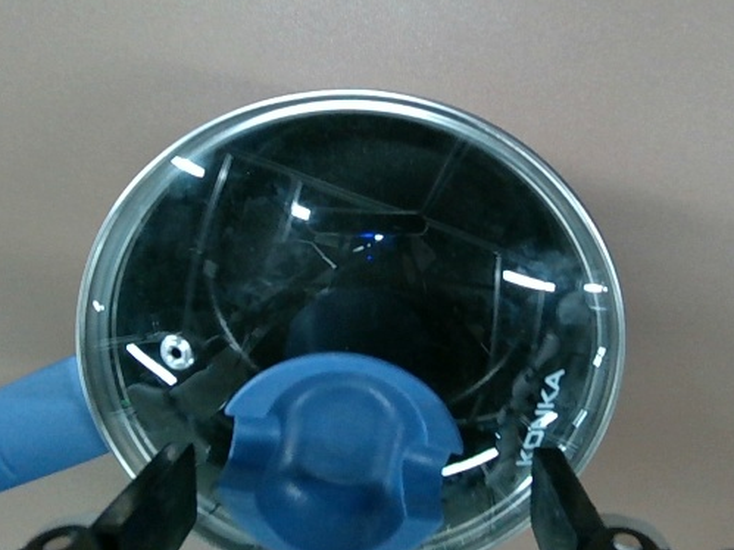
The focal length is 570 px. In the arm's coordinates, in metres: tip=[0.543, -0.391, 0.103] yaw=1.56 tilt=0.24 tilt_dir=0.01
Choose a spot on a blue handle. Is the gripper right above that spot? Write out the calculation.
Blue handle: at (2, 434)
Where the gripper would land: (365, 457)
Offset right in the picture ≈ -0.124 m
Offset up in the picture ≈ -0.008 m, ignoring height (the point only appears above the landing spot because of the viewpoint)
Picture right, in the arm's axes = (cos(yaw), sin(yaw)) = (cos(1.56), sin(1.56)) = (0.011, 1.000)
Picture up, in the arm's axes = (-sin(yaw), cos(yaw)) = (-1.000, 0.011)
Move = offset right × picture right + offset up × picture up = -0.124 × (0.011, 1.000) + (-0.008) × (-1.000, 0.011) = (0.007, -0.124) m
Goal = tip + move = (0.543, -0.391) + (0.007, -0.124) = (0.550, -0.515) m
Distance to move = √(0.007² + (-0.124)²) = 0.124 m
Lined up (within 0.02 m)? 0.124 ≥ 0.02, so no
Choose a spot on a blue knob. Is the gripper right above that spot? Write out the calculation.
Blue knob: at (339, 455)
Where the gripper would land: (365, 457)
Offset right in the picture ≈ -0.006 m
Offset up in the picture ≈ 0.013 m
Picture right, in the arm's axes = (cos(yaw), sin(yaw)) = (cos(1.56), sin(1.56)) = (0.011, 1.000)
Picture up, in the arm's axes = (-sin(yaw), cos(yaw)) = (-1.000, 0.011)
Move = offset right × picture right + offset up × picture up = -0.006 × (0.011, 1.000) + 0.013 × (-1.000, 0.011) = (-0.013, -0.006) m
Goal = tip + move = (0.543, -0.391) + (-0.013, -0.006) = (0.530, -0.397) m
Distance to move = √((-0.013)² + (-0.006)²) = 0.014 m
Lined up (within 0.02 m)? 0.014 < 0.02, so yes
